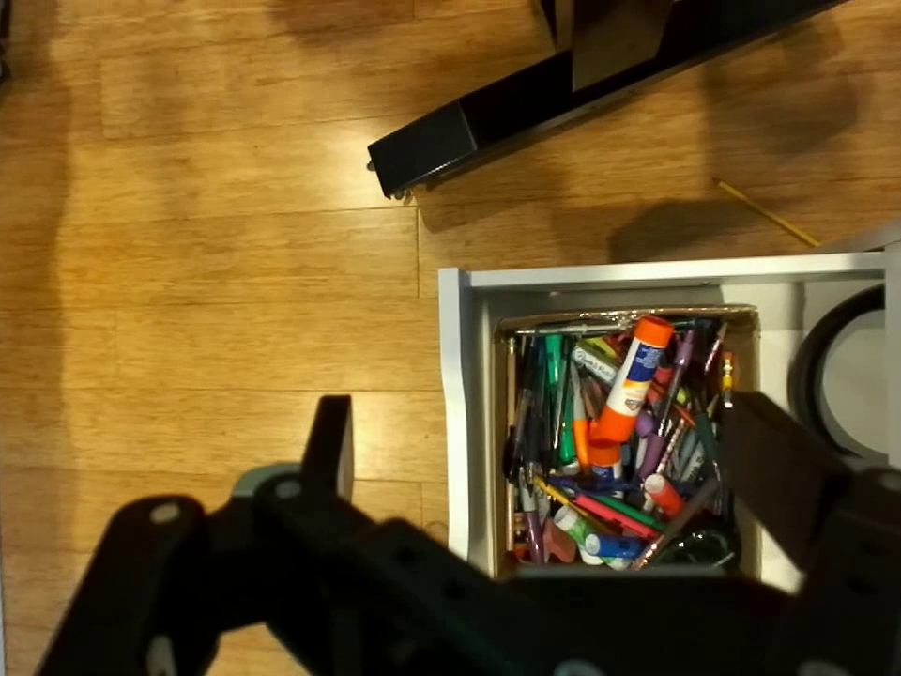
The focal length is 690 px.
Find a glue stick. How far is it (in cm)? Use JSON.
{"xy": [652, 331], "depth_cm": 53.0}
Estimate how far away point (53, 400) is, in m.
1.221
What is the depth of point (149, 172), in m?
1.170
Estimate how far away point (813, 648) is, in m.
0.072
